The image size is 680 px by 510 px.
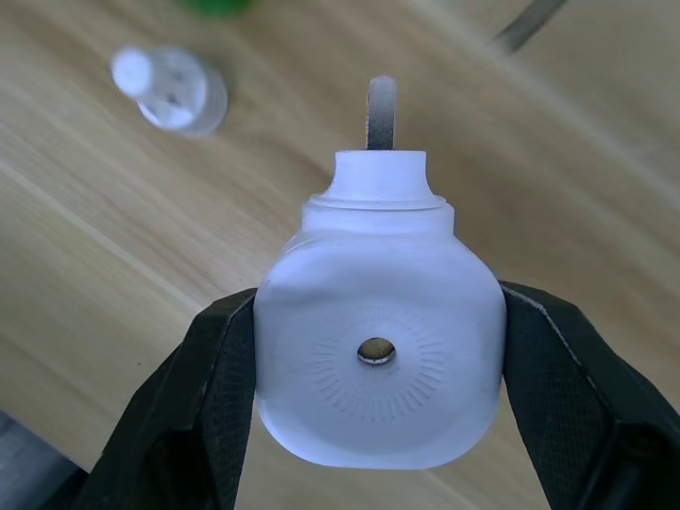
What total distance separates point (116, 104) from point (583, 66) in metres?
0.165

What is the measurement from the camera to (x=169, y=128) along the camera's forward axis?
139 mm

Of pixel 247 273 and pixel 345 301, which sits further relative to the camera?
pixel 247 273

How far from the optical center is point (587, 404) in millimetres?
62

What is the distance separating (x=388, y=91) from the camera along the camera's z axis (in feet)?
0.302

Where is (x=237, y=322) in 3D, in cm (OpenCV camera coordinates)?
(-2.1, 1.3, 8.3)

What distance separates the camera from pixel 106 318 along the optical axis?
0.548 ft

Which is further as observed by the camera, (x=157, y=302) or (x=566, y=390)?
(x=157, y=302)

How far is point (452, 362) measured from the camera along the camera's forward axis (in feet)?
0.287

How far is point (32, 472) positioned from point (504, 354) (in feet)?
0.690

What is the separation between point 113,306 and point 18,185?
2.33 inches

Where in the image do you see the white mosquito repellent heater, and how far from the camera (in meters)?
(377, 352), 0.092 meters

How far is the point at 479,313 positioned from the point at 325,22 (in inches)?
4.46

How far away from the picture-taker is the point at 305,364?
0.089m

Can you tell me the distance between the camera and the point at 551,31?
0.136 meters

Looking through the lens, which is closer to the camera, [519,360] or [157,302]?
[519,360]

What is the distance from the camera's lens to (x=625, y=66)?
0.135 meters

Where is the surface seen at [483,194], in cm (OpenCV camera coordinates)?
(5.1, -2.2, 14.8)
